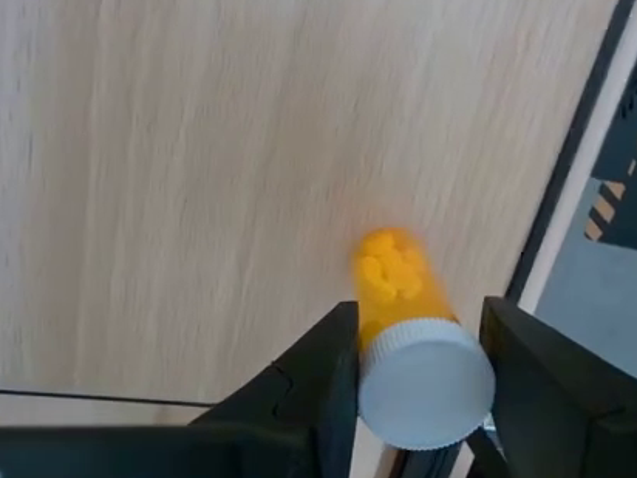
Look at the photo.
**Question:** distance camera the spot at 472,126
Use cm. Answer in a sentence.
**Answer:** From where the picture was taken, the spot at 472,126 is about 13.8 centimeters away.

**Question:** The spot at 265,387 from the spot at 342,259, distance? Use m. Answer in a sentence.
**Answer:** From the spot at 265,387 to the spot at 342,259 it is 0.082 meters.

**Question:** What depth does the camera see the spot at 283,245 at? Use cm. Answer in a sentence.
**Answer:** The depth of the spot at 283,245 is 14.3 centimeters.

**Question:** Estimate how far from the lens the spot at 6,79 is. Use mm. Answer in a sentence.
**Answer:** Measured from the camera, the spot at 6,79 is 118 millimeters away.

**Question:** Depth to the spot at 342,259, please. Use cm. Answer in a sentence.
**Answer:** Seen from the camera, the spot at 342,259 lies at a depth of 14.8 centimeters.

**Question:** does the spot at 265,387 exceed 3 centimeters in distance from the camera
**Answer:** yes

